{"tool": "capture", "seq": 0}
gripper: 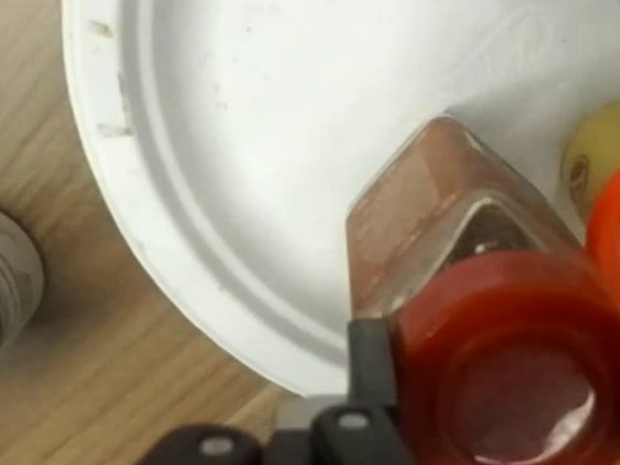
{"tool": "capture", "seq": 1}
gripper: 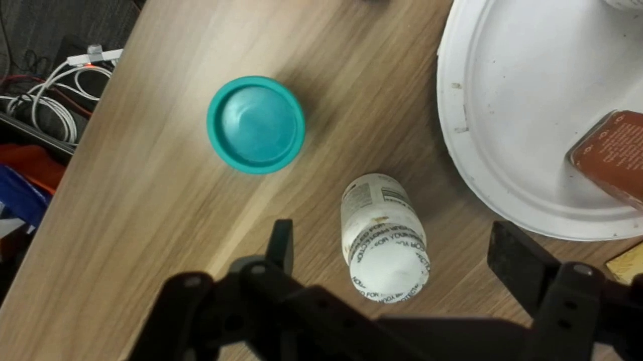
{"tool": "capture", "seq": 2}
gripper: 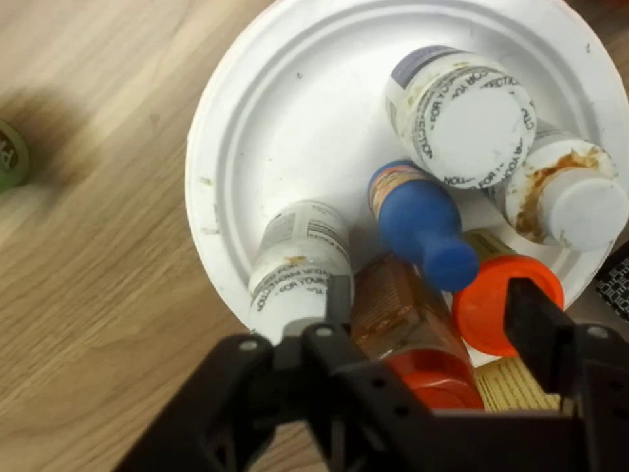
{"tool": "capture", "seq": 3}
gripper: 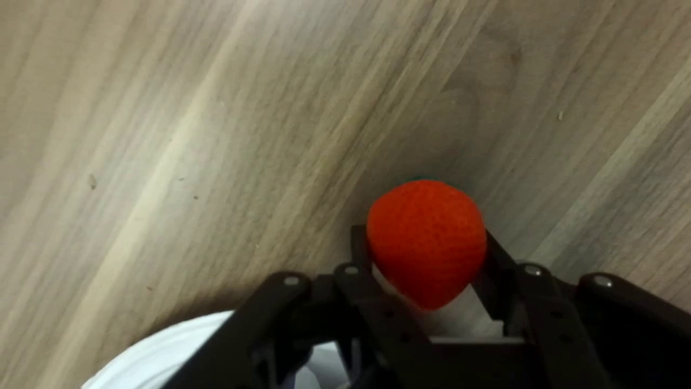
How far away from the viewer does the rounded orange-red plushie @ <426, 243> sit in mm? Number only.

139

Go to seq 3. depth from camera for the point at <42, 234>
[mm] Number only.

167

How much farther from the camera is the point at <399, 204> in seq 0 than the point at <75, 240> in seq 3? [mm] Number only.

40

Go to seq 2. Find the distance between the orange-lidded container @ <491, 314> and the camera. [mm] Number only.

214

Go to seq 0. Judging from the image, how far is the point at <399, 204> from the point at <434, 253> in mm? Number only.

40

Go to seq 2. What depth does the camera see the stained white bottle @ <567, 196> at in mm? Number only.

152

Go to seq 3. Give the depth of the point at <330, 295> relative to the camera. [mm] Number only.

120

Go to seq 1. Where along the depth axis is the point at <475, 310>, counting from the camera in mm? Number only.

287

